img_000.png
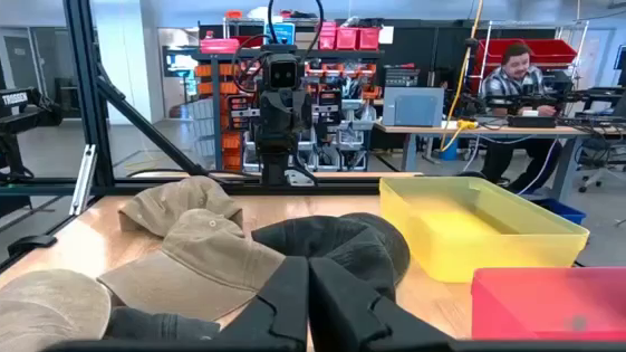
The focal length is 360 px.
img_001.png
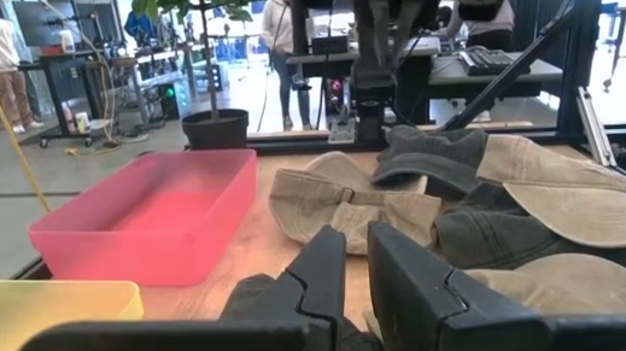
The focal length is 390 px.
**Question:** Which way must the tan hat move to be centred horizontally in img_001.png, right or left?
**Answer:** Left.

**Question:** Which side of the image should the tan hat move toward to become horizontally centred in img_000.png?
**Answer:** Right.

